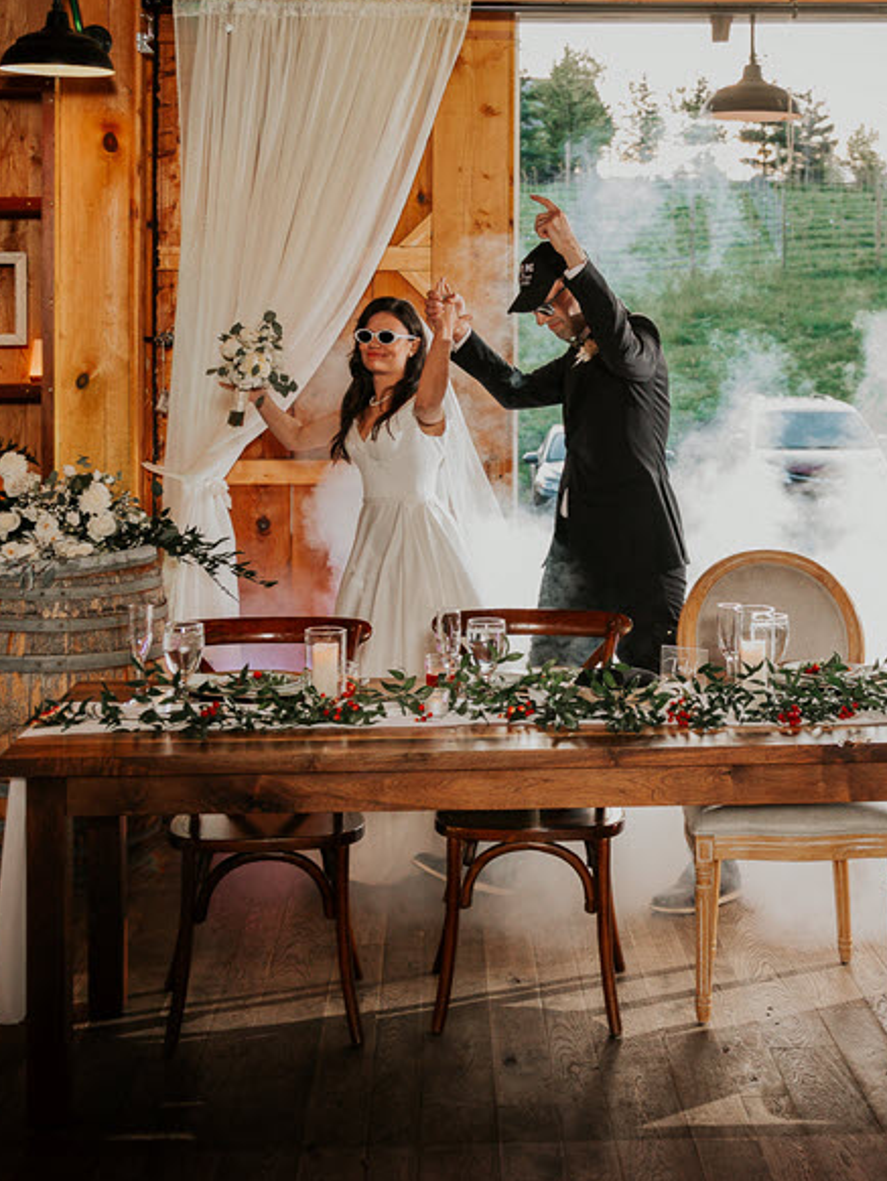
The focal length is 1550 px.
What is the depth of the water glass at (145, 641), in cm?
303.3
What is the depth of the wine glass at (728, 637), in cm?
315.0
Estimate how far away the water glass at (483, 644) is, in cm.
306.4
